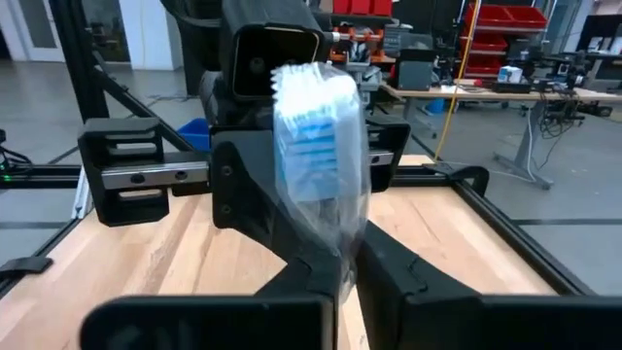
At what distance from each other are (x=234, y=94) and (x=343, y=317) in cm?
30.6

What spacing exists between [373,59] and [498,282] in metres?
2.026

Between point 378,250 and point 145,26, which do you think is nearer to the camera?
point 378,250

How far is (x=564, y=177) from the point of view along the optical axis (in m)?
2.779

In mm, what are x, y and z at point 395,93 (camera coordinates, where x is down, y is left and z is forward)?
(-558, -560, 2117)

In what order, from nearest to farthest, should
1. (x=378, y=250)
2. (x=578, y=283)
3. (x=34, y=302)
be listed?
1. (x=378, y=250)
2. (x=34, y=302)
3. (x=578, y=283)

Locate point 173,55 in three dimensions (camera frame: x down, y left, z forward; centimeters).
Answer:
(-190.5, 219.9, 492.0)

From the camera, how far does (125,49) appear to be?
194.23 inches

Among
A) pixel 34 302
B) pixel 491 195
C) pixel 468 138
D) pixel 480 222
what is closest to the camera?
pixel 34 302

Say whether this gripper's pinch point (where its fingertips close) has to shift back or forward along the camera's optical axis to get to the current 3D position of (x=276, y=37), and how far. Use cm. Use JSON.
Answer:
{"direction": "forward", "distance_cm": 4.8}

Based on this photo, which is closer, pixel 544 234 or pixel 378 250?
pixel 378 250

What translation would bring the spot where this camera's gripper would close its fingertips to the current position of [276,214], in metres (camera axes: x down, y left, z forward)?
(-0.001, 0.027, 0.033)

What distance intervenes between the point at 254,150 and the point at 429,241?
447 mm

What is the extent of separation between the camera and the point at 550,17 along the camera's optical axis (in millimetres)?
4549

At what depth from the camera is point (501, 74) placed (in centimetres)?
246.9

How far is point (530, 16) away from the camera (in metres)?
4.257

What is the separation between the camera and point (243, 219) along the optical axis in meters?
0.167

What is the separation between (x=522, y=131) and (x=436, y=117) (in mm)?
1105

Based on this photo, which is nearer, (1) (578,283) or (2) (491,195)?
(1) (578,283)

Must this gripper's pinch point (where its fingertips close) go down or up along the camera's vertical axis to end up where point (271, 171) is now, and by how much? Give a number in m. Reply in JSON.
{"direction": "up", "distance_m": 0.021}

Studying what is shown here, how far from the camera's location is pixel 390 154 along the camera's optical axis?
0.685 feet

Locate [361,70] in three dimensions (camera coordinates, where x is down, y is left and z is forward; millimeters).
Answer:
(-711, -327, 2102)

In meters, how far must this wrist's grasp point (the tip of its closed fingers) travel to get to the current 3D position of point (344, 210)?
0.019

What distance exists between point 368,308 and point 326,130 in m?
0.049

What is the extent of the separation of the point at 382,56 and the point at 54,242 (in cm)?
217.7

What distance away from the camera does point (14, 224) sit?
1902 millimetres

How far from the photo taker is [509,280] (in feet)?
1.453
